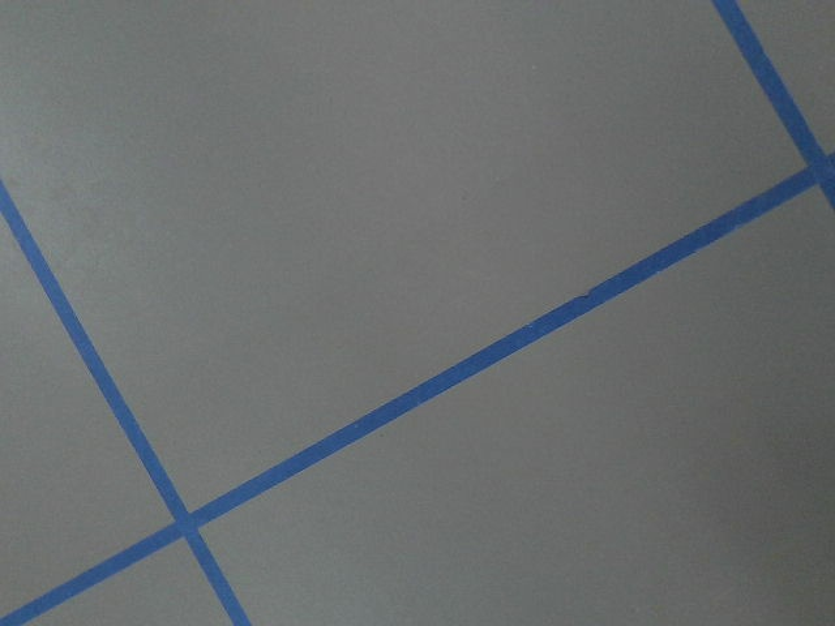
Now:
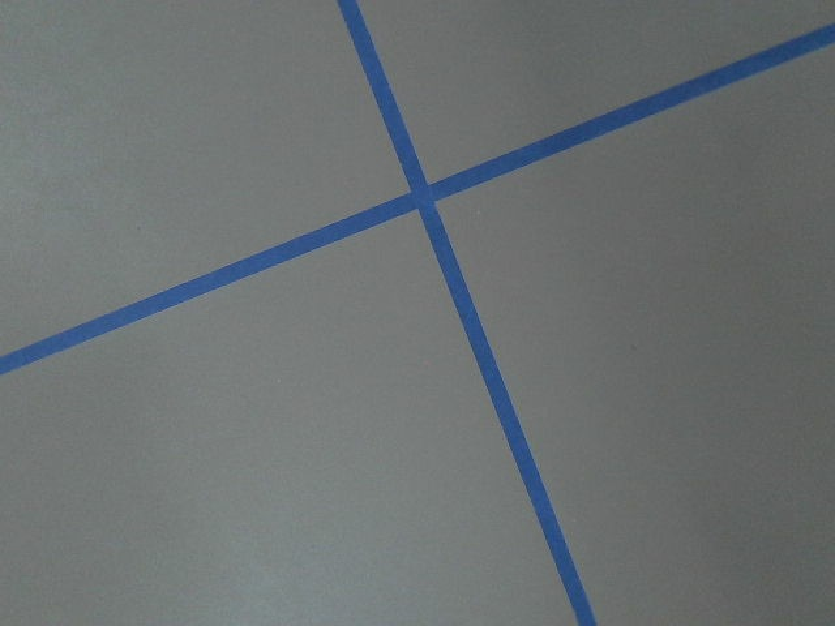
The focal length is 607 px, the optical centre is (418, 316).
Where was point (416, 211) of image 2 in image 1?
[183, 539]
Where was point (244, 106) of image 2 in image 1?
[24, 459]
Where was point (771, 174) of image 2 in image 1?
[500, 467]
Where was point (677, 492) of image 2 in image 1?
out of view
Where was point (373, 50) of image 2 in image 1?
[123, 397]
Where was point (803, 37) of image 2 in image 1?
[506, 337]
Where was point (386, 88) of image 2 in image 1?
[140, 429]
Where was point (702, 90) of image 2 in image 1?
[421, 398]
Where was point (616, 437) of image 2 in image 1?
out of view
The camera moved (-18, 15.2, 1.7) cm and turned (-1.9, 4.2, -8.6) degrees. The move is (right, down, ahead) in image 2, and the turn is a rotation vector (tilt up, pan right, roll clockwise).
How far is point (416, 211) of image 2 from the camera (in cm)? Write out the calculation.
Match in image 1: (183, 539)
Lens distortion: small
With the camera's turn undone = (183, 539) rotated by (1.9, -4.2, 8.6) degrees = (103, 482)
Parallax in x = 103 - 416 = -313 px
Pixels from centre = 103 - 418 = -315 px
Depth = (focal length * move right - pixels from centre * move ahead) / parallax = (607 * (-18) - (-315) * 1.7) / (-313) = (-10926 - (-535.5)) / (-313) = -10390.5 / (-313) = 33.2 cm
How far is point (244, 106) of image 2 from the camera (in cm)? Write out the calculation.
Match in image 1: (24, 459)
Lens distortion: small
With the camera's turn undone = (24, 459) rotated by (1.9, -4.2, 8.6) degrees = (-57, 378)
Parallax in x = -57 - 244 = -301 px
Pixels from centre = -57 - 418 = -475 px
Depth = (focal length * move right - pixels from centre * move ahead) / parallax = (607 * (-18) - (-475) * 1.7) / (-301) = (-10926 - (-807.5)) / (-301) = -10118.5 / (-301) = 33.6 cm
